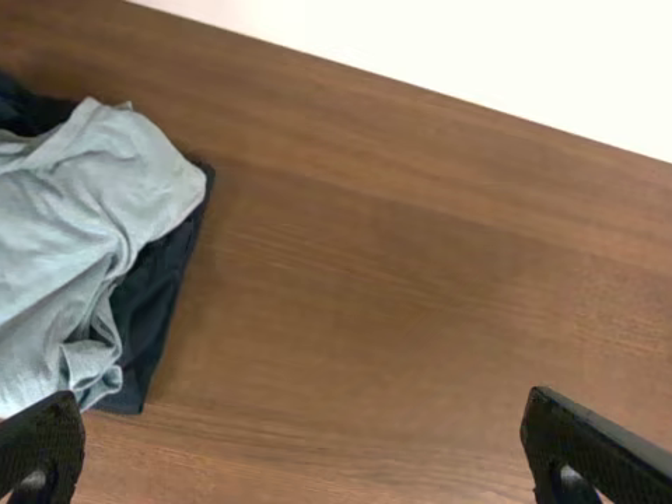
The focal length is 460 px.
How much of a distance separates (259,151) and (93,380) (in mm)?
268

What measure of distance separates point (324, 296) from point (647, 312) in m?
0.371

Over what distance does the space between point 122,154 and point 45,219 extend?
73 mm

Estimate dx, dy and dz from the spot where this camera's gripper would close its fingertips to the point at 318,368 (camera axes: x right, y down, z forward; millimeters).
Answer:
(-10, 76, 331)

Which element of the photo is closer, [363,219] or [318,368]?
[318,368]

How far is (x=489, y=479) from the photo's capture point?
43.8cm

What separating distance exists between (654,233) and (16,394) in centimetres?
65.9

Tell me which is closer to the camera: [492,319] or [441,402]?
[441,402]

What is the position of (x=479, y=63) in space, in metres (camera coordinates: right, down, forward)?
(0.151, -0.199, 0.489)

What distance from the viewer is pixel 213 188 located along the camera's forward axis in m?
0.447

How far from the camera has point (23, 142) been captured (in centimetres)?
34.2

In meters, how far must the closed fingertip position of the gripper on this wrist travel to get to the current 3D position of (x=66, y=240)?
0.298

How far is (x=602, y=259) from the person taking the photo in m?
0.532

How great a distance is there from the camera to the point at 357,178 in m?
0.487

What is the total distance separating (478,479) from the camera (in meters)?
0.435

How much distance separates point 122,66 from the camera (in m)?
0.457

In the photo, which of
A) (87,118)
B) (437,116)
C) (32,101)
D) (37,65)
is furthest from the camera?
(437,116)

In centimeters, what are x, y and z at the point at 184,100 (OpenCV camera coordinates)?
(-15.9, -15.8, 46.4)

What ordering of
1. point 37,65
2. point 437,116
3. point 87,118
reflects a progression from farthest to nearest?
point 437,116
point 37,65
point 87,118

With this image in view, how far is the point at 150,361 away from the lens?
37.8cm

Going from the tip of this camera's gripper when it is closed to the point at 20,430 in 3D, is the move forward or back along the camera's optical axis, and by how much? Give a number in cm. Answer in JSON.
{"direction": "back", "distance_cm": 2.3}

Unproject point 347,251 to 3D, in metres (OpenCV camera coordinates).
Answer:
(0.011, -0.001, 0.464)

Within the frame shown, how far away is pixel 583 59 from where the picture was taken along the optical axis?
18.19 inches

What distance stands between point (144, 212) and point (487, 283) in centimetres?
34.7

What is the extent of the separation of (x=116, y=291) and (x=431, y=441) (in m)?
0.313

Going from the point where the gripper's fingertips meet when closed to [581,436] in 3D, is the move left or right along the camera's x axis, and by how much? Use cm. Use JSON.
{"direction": "right", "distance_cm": 4.8}

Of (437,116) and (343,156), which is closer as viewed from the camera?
(343,156)
